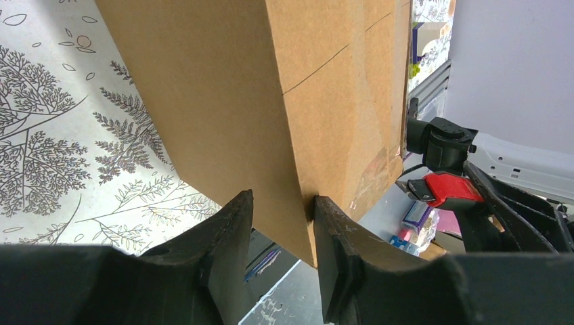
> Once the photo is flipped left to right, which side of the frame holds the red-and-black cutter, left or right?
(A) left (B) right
A
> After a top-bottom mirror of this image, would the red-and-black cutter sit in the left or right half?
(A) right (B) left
A
